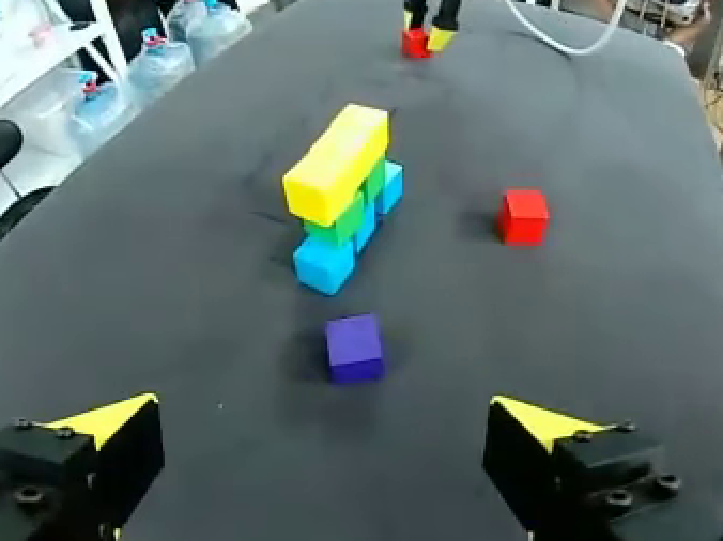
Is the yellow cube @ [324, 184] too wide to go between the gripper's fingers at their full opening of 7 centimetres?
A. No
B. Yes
A
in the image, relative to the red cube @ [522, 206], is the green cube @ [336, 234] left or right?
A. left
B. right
A
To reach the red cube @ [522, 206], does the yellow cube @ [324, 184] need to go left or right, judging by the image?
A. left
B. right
B
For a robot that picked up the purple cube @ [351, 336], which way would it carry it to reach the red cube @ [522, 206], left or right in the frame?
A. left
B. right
B
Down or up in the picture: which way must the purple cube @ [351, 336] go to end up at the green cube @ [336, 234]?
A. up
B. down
A
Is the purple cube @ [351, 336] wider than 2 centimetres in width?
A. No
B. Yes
B
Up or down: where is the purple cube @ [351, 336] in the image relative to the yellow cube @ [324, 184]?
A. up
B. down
B
